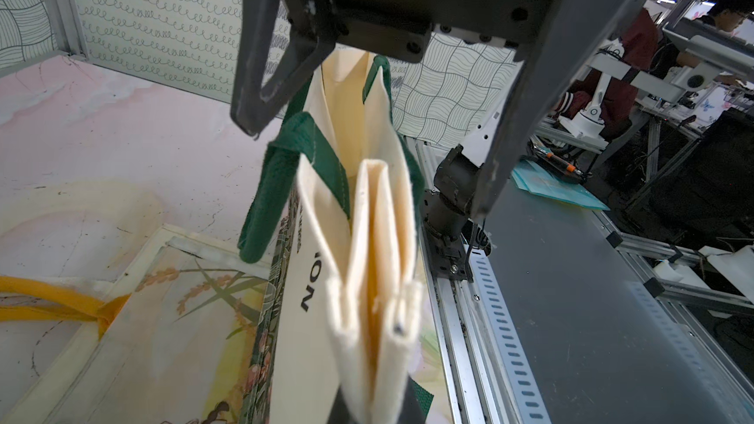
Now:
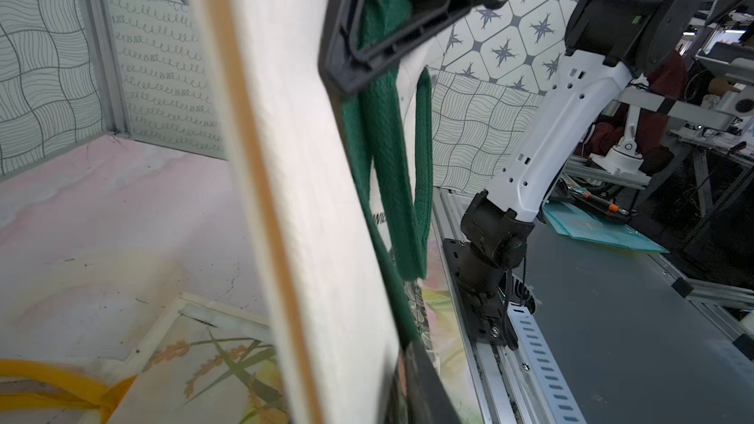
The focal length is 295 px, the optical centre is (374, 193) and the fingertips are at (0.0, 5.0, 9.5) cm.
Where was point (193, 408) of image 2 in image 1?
[185, 322]
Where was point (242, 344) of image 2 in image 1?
[228, 274]
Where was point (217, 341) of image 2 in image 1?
[204, 270]
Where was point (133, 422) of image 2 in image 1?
[129, 332]
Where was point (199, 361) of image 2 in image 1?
[188, 285]
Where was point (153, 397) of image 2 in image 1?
[148, 312]
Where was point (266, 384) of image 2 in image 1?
[251, 307]
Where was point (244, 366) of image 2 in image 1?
[230, 292]
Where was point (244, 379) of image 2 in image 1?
[230, 302]
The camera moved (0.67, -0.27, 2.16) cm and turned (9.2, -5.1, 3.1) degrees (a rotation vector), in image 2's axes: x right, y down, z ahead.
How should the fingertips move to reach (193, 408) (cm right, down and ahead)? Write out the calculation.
Match in image 1: (185, 322)
Lens distortion: small, but non-square pixels can throw off triangulation
Depth by eye ≈ 25.4 cm
Right of the camera ≈ -15.6 cm
Down from the camera ≈ 17.4 cm
From the fingertips = (right, down, depth) - fingertips = (-15.6, 17.4, 25.4) - (0.0, 5.0, 9.5) = (-15.6, 12.4, 15.9) cm
Between the fingers? no
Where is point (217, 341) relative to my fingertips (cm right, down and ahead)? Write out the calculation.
Match in image 1: (204, 270)
Lens distortion: small
Corrected for the turn = (204, 270) rotated by (-9.2, 5.1, -3.1) degrees = (234, 327)
Parallax in x = 234 - 217 = 17 px
Pixels from centre = 234 - 374 = -140 px
Depth = (focal length · move right - pixels from centre · move ahead) / parallax = (295 · 0.67 - (-140) · 2.16) / 17 = (197.65 - (-302.4)) / 17 = 500.05 / 17 = 29.4 cm
Right of the camera ≈ -15.7 cm
Down from the camera ≈ 13.8 cm
From the fingertips = (right, down, depth) - fingertips = (-15.7, 13.8, 29.4) - (0.0, 5.0, 9.5) = (-15.7, 8.8, 19.9) cm
Between the fingers? no
